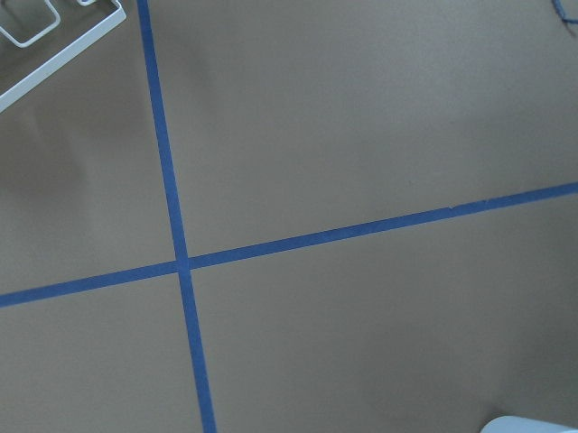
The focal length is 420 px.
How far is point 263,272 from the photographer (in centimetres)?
34.9

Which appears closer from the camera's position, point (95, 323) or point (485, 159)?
point (95, 323)

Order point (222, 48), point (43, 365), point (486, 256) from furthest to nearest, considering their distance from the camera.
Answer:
point (222, 48), point (486, 256), point (43, 365)

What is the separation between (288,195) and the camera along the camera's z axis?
1.191 ft

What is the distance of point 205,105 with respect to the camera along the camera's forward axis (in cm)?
37.6

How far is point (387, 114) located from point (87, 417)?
1.161 feet

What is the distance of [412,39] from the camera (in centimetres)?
39.9

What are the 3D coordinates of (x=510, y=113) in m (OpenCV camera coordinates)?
(0.205, -0.098, 0.388)

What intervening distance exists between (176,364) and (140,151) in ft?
0.597

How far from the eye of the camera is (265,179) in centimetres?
36.5

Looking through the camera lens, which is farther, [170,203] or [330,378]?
[170,203]

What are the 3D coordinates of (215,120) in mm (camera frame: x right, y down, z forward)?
(-66, -88, 374)

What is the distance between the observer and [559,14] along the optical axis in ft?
1.355

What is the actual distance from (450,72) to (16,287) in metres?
0.422

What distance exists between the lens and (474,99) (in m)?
0.389

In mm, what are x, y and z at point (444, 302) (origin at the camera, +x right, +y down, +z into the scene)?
(130, 70, 351)

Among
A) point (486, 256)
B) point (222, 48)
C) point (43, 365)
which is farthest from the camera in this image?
point (222, 48)

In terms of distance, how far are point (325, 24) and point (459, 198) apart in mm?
204

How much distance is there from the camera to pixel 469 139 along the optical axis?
38.1 cm

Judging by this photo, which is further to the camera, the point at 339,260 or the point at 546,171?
the point at 546,171

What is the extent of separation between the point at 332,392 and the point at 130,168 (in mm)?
251

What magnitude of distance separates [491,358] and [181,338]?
0.252 metres

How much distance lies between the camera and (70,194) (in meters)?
0.354
